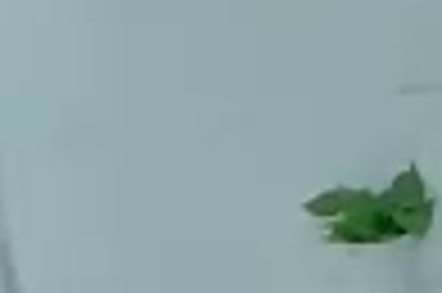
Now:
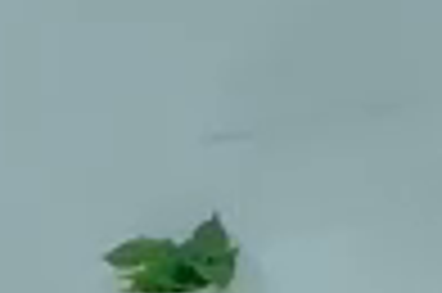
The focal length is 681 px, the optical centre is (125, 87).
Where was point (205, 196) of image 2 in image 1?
[403, 146]
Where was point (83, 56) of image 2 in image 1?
[281, 12]
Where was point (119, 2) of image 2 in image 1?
out of view
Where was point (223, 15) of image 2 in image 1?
out of view
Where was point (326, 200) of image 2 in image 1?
out of view
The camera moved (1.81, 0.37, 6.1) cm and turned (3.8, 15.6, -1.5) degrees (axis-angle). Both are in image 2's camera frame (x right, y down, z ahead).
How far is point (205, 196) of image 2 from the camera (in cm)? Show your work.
Match in image 1: (403, 146)
Lens distortion: too large to triangulate
Depth by eye ≈ 106.0 cm
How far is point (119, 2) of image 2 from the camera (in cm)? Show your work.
Match in image 1: out of view, so can't triangulate
Depth by eye ≈ 113.4 cm
